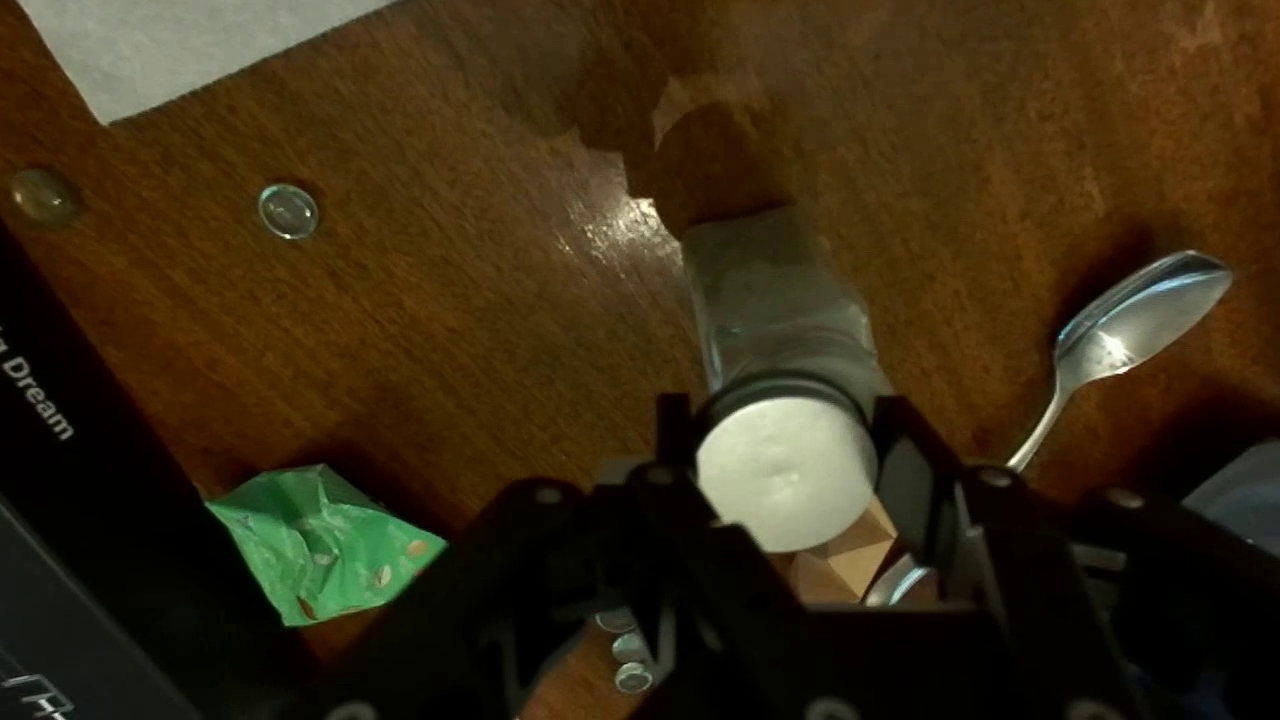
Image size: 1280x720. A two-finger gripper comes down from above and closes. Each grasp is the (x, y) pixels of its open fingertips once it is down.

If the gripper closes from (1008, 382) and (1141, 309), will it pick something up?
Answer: No

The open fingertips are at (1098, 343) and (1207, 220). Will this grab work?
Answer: No

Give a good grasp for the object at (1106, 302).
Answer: [[1030, 268], [1177, 362]]

